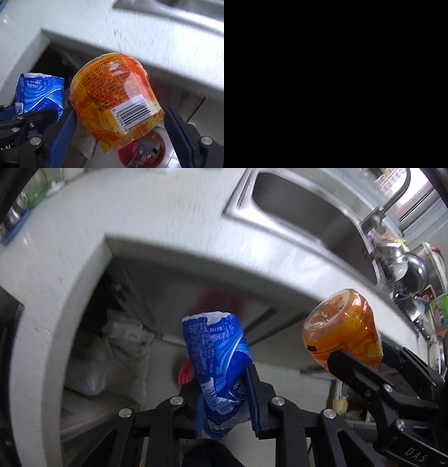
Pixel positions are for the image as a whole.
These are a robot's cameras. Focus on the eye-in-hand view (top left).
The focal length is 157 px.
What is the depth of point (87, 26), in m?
0.276
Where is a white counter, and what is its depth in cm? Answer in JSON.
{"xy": [73, 5], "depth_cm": 32.5}
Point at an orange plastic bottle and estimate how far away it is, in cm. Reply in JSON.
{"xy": [115, 96], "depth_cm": 9.9}
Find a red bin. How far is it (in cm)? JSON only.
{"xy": [142, 153], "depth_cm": 72.8}
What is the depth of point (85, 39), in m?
0.261
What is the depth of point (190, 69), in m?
0.190
